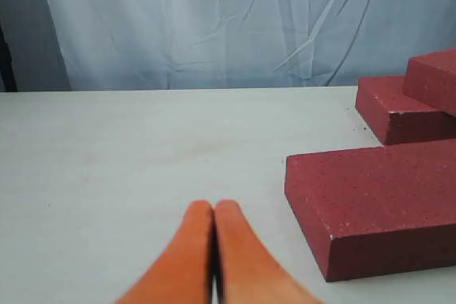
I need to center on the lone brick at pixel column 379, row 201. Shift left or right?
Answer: Right.
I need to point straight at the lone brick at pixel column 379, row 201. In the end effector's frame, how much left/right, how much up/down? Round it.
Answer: Right 14 cm, then down 11 cm.
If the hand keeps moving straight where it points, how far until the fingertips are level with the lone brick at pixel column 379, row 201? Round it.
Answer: 19 cm.
